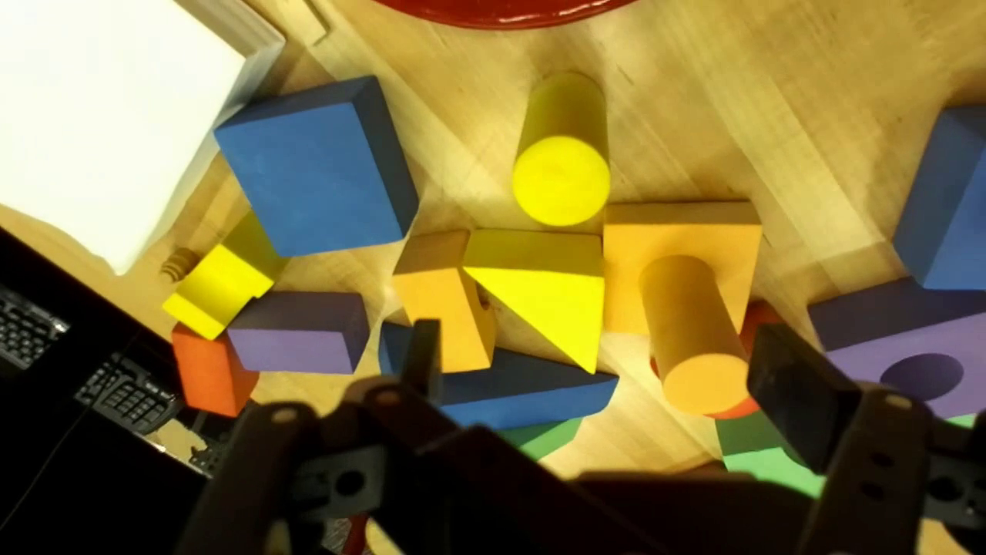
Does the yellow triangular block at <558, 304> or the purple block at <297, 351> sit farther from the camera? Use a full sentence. Looking at the yellow triangular block at <558, 304> and the purple block at <297, 351>, the one further back is the purple block.
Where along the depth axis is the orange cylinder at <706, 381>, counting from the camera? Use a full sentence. In camera coordinates, the orange cylinder at <706, 381> has a depth of 0.243m.
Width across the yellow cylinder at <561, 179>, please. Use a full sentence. The width across the yellow cylinder at <561, 179> works out to 0.034m.
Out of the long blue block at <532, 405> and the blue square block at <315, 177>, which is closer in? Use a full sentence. Between the long blue block at <532, 405> and the blue square block at <315, 177>, the one closer to the camera is the blue square block.
